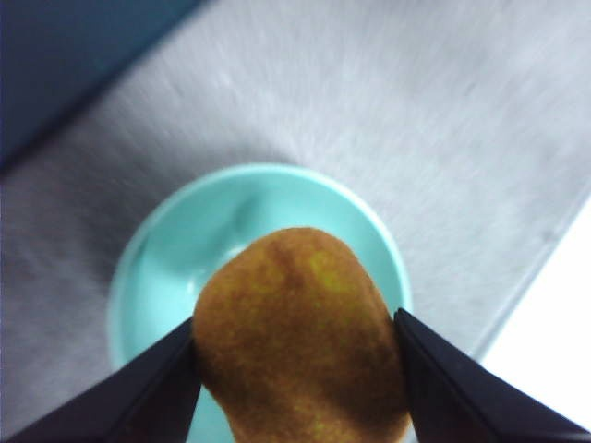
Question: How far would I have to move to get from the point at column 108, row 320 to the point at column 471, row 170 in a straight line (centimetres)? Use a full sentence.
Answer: The direct distance between the point at column 108, row 320 and the point at column 471, row 170 works out to 22.4 cm.

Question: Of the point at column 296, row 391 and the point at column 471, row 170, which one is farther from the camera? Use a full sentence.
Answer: Comparing how far the point at column 471, row 170 and the point at column 296, row 391 are from the camera, the farther is the point at column 471, row 170.

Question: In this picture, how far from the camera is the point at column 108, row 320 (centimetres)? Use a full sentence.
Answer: The distance between the camera and the point at column 108, row 320 comes out to 20.6 cm.

